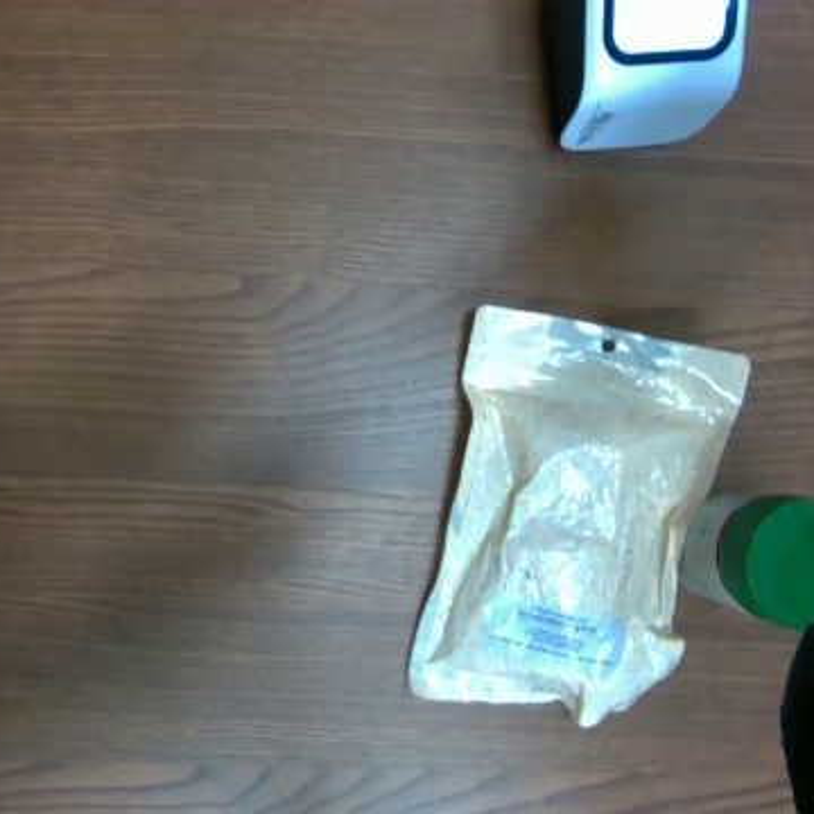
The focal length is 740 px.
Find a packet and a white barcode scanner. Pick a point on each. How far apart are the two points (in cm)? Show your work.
Packet: pixel (604, 403), depth ≈ 41.9 cm
White barcode scanner: pixel (645, 55), depth ≈ 38.4 cm
Difference in the image plane ≈ 18.3 cm
Depth difference = 41.9 − 38.4 = 3.5 cm
Total distance = √(difference in the image plane² + depth difference²) = √(18.3² + 3.5²) = 18.6 cm
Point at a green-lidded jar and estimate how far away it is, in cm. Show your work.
Position in the image: (774, 546)
Edges: (759, 617), (798, 499)
Size in the image = √((798 − 759)² + (617 − 499)²) = 124 px
Actual size ≈ 6.2 cm
Depth = focal length × actual size ÷ size in the image = 740 × 6.2 ÷ 124 = 37.0 cm
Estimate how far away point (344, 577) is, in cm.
42.9
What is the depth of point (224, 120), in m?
0.435
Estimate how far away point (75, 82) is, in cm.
43.0
